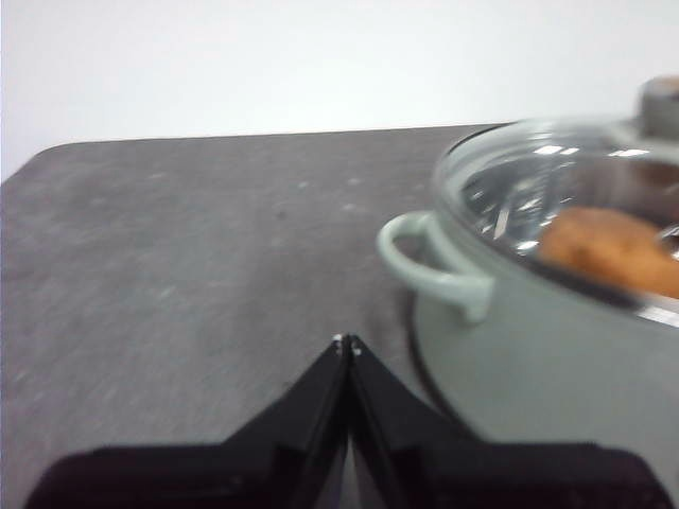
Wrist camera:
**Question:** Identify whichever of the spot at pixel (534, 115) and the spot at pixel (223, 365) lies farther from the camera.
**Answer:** The spot at pixel (534, 115)

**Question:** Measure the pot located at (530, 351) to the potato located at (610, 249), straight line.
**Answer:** Approx. 4.4 in

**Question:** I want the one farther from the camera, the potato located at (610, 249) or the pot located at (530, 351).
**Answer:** The potato

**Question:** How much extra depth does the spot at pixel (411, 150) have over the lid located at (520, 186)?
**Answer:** Approx. 14.0 in

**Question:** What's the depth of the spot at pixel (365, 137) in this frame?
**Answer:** Approx. 28.9 in

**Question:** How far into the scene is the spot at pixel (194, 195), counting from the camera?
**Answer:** Approx. 22.5 in

